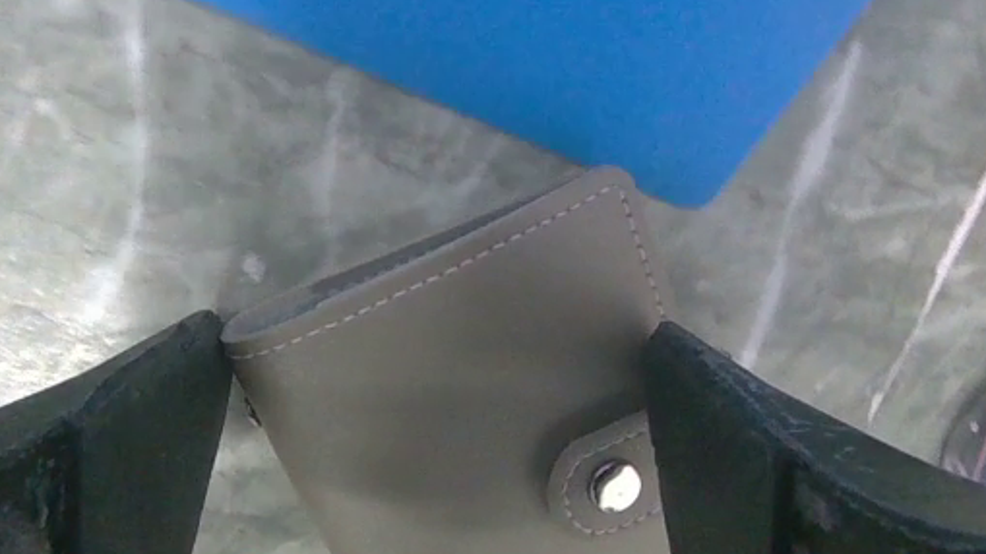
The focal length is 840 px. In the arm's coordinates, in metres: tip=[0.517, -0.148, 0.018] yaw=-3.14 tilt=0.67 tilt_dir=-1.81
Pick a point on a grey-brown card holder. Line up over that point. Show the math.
Grey-brown card holder: at (440, 367)
Going straight down, the gripper lands at: (436, 329)
Offset right in the image ≈ -0.002 m
Offset up in the image ≈ -0.001 m
Image right, in the arm's axes = (cos(yaw), sin(yaw)) = (cos(-3.14), sin(-3.14)) = (-1.000, -0.002)
Image up, in the arm's axes = (-sin(yaw), cos(yaw)) = (0.002, -1.000)
Move = offset right · image right + offset up · image up = -0.002 · (-1.000, -0.002) + (-0.001) · (0.002, -1.000) = (0.002, 0.001) m
Target = tip + move = (0.517, -0.148) + (0.002, 0.001) = (0.519, -0.147) m
Length of the move = √(0.002² + 0.001²) = 0.002 m
Lined up before the move (within 0.02 m)? 0.002 < 0.02, so yes
